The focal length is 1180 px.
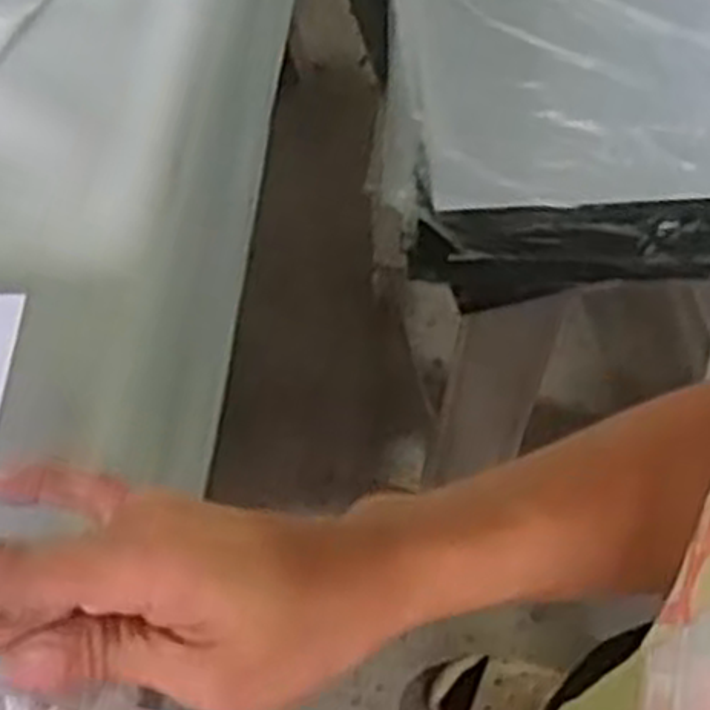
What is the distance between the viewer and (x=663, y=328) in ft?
4.786

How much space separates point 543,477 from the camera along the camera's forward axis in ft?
1.274

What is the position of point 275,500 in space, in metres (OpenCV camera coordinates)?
(-0.086, 0.162, 1.338)

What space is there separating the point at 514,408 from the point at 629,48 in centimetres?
40.6

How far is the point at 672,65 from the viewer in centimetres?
97.8

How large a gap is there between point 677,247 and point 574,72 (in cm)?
18.6

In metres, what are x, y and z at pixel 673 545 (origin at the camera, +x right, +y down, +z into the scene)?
(0.101, 0.060, 0.366)

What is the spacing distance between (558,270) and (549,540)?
0.555 metres

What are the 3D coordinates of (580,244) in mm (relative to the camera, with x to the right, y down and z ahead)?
(175, -86, 901)

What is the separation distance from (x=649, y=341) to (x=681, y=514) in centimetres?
113.0

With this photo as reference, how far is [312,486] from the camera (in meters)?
1.356

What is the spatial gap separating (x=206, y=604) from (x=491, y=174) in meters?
0.660

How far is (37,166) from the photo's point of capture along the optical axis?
2.241 ft

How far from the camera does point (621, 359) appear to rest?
148.0 cm

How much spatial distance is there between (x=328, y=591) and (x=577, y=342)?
1.171 meters

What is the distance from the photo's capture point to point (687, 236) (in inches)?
35.40

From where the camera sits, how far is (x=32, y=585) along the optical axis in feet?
0.999

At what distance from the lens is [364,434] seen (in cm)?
143.4
